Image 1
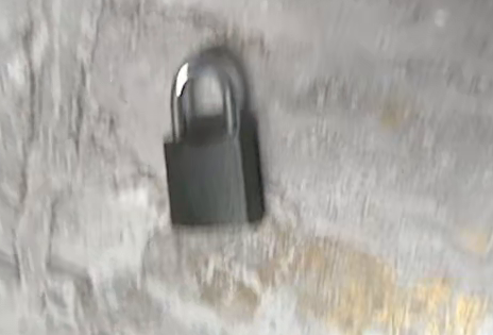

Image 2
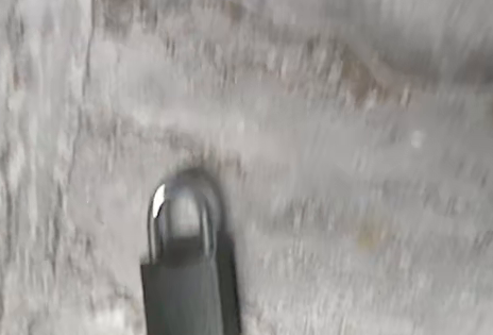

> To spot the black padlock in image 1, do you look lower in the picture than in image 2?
no
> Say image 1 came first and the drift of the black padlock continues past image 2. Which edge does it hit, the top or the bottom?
the bottom
